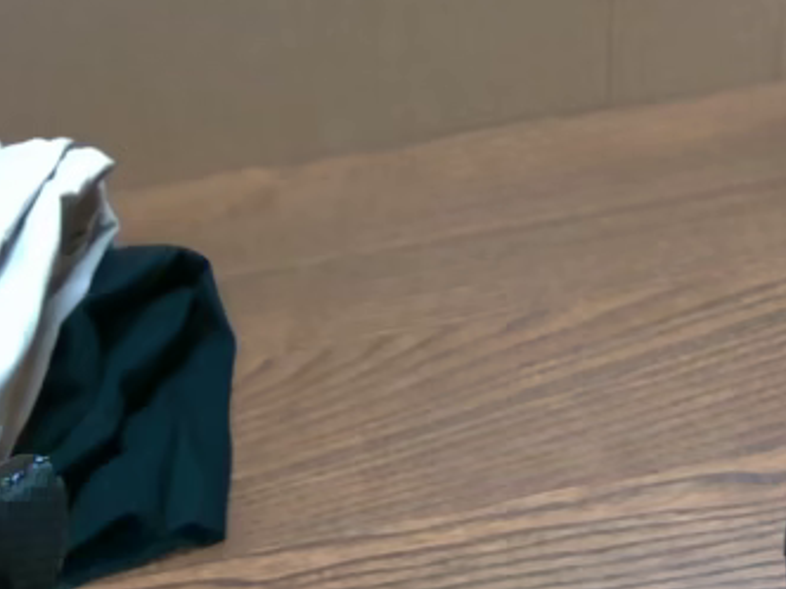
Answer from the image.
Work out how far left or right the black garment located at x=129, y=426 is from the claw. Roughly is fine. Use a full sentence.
The horizontal offset in the image from the tool tip to the black garment located at x=129, y=426 is 13 cm to the left.
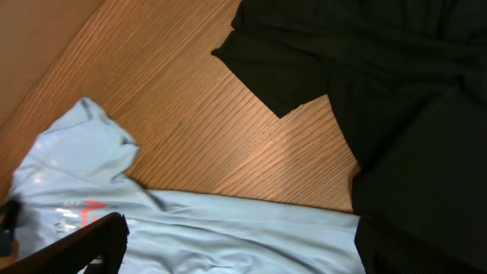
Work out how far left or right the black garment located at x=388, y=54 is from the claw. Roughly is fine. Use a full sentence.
The horizontal offset in the image from the tool tip to the black garment located at x=388, y=54 is 19 cm to the right.
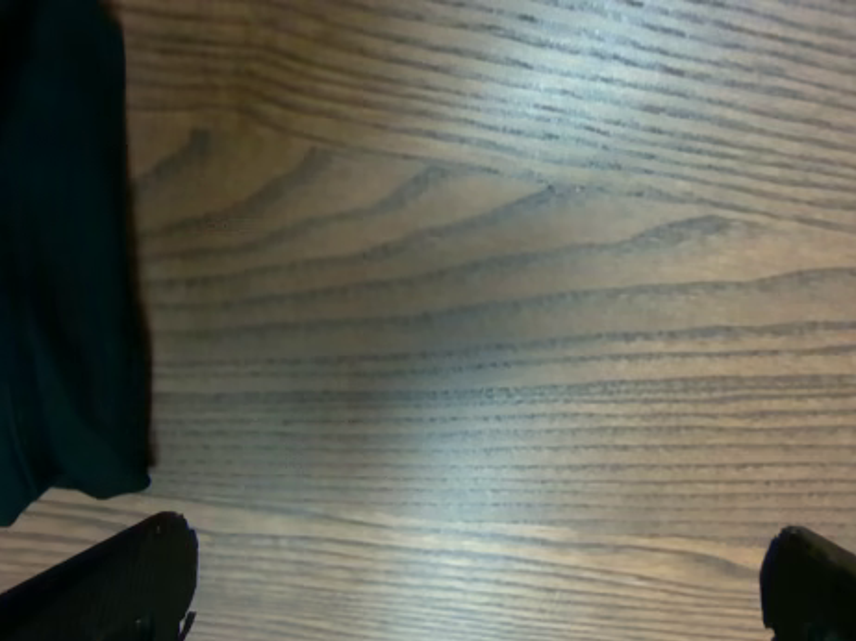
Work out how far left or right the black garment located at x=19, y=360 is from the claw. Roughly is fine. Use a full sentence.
The horizontal offset in the image from the tool tip to the black garment located at x=19, y=360 is 12 cm to the left.
